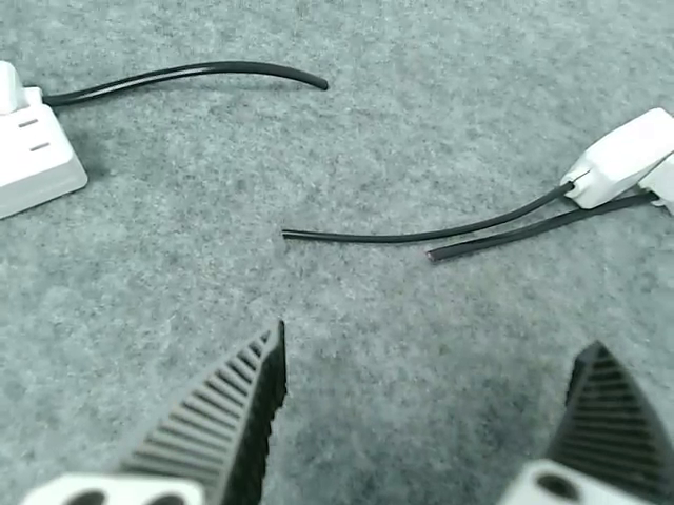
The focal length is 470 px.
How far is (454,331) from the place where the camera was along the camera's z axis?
18.8cm

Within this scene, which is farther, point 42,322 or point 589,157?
point 589,157

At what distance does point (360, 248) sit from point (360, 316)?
0.03m

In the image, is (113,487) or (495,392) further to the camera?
(495,392)

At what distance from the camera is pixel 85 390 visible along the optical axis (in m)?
0.16

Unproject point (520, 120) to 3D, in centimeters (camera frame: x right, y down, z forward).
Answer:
(9.7, -7.0, 24.8)

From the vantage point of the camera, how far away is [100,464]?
15.0 cm

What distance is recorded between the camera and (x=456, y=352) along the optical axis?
0.605 ft

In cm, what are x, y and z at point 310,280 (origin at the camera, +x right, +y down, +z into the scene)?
(-1.0, 1.0, 18.9)

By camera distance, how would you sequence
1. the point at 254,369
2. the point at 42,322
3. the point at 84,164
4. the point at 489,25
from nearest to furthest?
1. the point at 254,369
2. the point at 42,322
3. the point at 84,164
4. the point at 489,25

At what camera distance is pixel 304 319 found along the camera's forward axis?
0.18 m

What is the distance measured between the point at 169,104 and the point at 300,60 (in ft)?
0.23

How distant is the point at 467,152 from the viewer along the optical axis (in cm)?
23.3

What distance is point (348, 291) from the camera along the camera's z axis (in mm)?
189

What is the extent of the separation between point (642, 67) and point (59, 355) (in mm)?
339

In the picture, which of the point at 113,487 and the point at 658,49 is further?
the point at 658,49

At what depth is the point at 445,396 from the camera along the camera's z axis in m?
0.18

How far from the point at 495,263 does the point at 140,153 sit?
0.526 ft

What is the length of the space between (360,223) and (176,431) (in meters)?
0.13

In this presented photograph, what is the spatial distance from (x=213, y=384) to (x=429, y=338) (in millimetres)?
106

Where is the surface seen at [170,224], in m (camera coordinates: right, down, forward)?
(-0.066, -0.012, 0.191)

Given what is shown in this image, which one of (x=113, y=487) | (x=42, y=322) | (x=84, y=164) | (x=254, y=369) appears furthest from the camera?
(x=84, y=164)

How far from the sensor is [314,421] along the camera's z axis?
0.542 feet
